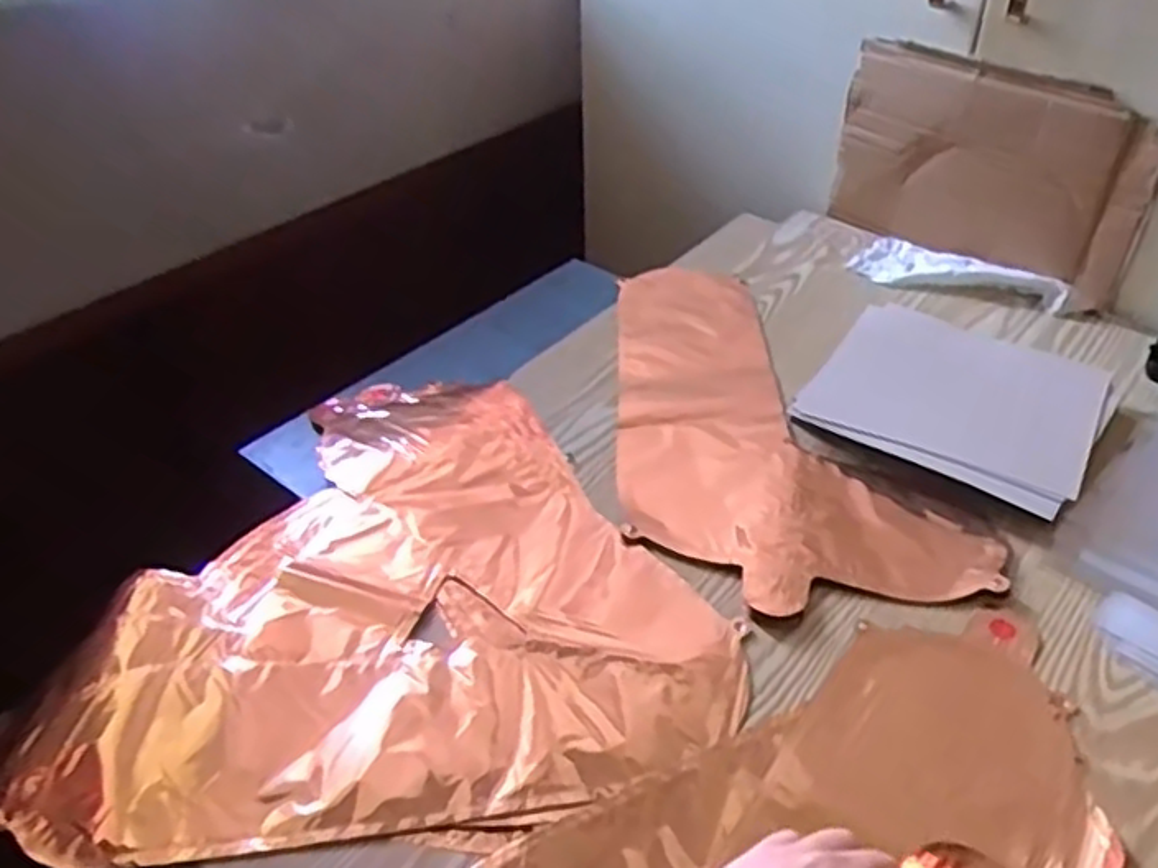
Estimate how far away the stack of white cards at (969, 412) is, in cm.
71.4
